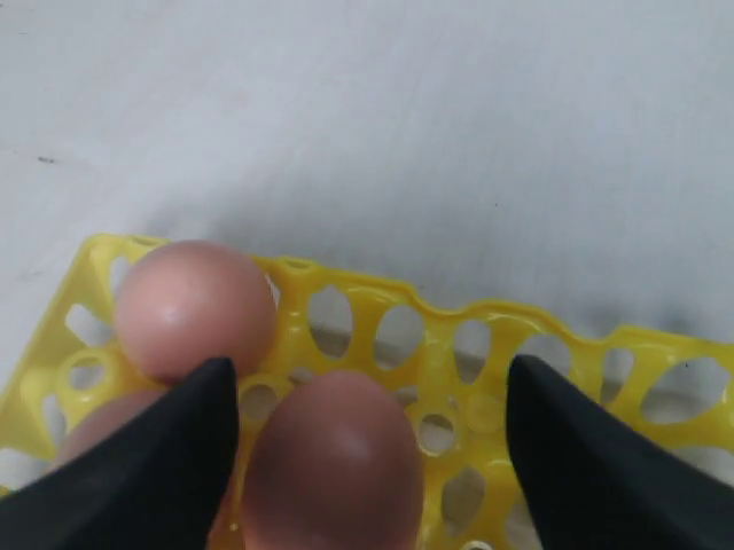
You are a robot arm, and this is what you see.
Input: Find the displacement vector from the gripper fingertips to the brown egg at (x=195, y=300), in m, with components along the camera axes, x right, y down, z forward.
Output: (-0.045, -0.019, 0.025)
